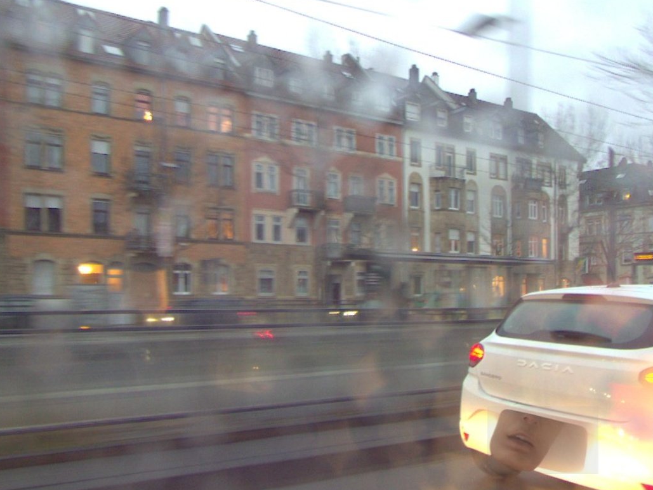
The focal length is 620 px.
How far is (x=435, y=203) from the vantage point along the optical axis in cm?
5408

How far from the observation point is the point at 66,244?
1384 inches

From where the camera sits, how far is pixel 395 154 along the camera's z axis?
5226cm

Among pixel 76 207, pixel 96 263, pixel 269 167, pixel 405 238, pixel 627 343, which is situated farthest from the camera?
pixel 405 238

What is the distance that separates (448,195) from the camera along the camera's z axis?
5483 cm

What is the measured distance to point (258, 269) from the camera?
43.6m

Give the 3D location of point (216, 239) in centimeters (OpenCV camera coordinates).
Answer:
(-740, -34, 4141)

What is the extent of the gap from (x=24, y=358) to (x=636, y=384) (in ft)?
13.1

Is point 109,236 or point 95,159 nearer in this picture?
point 109,236

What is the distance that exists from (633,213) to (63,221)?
68468mm

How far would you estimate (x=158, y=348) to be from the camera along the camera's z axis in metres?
4.91

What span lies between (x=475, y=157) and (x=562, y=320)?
5656 centimetres

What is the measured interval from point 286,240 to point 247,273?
159 inches

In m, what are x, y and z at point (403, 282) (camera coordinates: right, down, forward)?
(2.55, 1.26, 21.69)

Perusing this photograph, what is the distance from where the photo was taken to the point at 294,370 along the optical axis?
5552 millimetres

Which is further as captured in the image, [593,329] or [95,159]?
[95,159]

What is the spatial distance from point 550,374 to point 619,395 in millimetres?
334

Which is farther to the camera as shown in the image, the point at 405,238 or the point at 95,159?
the point at 405,238

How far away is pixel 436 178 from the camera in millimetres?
54102

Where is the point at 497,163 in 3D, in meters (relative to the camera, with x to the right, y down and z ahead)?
(15.67, -7.23, 60.84)

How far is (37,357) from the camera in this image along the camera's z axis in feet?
14.2

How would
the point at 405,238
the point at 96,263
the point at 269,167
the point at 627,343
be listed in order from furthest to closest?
the point at 405,238
the point at 269,167
the point at 96,263
the point at 627,343

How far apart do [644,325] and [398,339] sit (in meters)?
3.01
